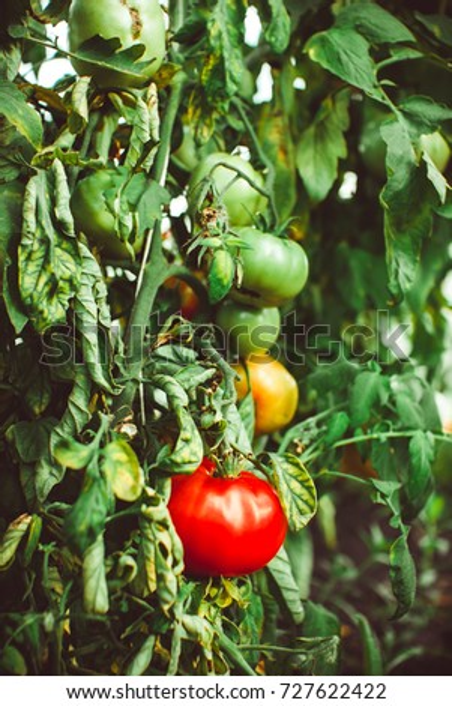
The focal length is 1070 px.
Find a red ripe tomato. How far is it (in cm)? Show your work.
Pixel: (226, 521)
Edges: (171, 487), (275, 553)
Apparent size = √((275 - 171)² + (553 - 487)²) = 123 px
Actual size ≈ 8.3 cm
Depth = focal length × actual size / apparent size = 1070 × 8.3 / 123 = 72.2 cm
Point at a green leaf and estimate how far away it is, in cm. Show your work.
Pixel: (403, 209)
Edges: (400, 298), (401, 125)
Apparent size = √((401 - 400)² + (298 - 125)²) = 173 px
Actual size ≈ 13.3 cm
Depth = focal length × actual size / apparent size = 1070 × 13.3 / 173 = 82.3 cm
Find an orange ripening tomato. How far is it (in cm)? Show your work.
Pixel: (268, 392)
Edges: (254, 356), (281, 428)
Apparent size = √((281 - 254)² + (428 - 356)²) = 77 px
Actual size ≈ 6.3 cm
Depth = focal length × actual size / apparent size = 1070 × 6.3 / 77 = 87.5 cm
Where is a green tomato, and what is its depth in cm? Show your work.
Pixel: (99, 214)
Edges: (89, 174), (113, 259)
Apparent size = √((113 - 89)² + (259 - 174)²) = 88 px
Actual size ≈ 6.1 cm
Depth = focal length × actual size / apparent size = 1070 × 6.1 / 88 = 74.2 cm
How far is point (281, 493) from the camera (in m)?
0.735
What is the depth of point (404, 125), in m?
0.833
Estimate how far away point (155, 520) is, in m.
0.664
